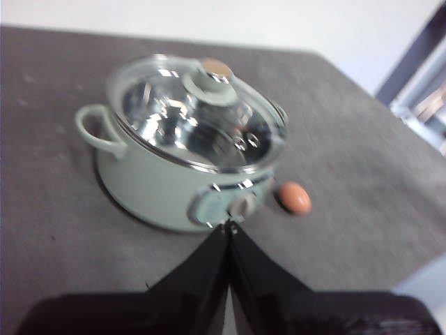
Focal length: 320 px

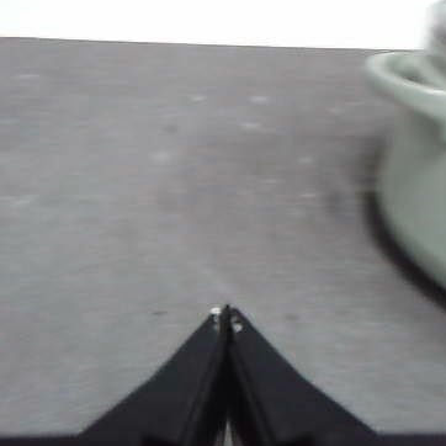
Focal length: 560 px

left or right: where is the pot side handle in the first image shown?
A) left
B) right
A
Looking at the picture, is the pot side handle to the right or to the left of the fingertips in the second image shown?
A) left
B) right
B
